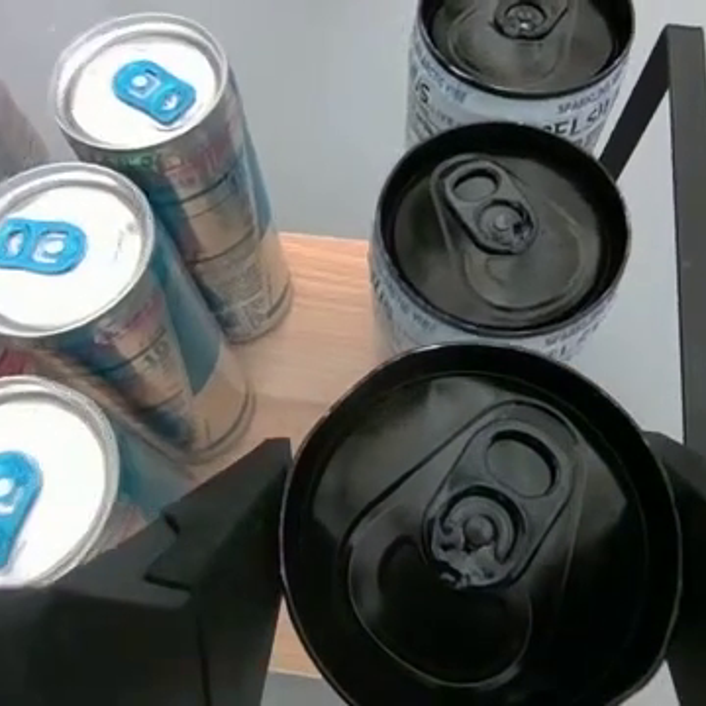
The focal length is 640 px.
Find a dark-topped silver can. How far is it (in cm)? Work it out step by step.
Pixel: (501, 232)
Opposite edges: (374, 231), (628, 249)
Span in the image = √((628 − 374)² + (249 − 231)²) = 255 px
Real span ≈ 5.4 cm
Distance = focal length × real span / span in the image = 640 × 5.4 / 255 = 13.6 cm
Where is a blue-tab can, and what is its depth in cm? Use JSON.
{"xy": [26, 483], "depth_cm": 13.9}
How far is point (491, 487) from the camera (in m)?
0.09
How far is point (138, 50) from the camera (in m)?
0.19
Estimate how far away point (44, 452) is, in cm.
14.2
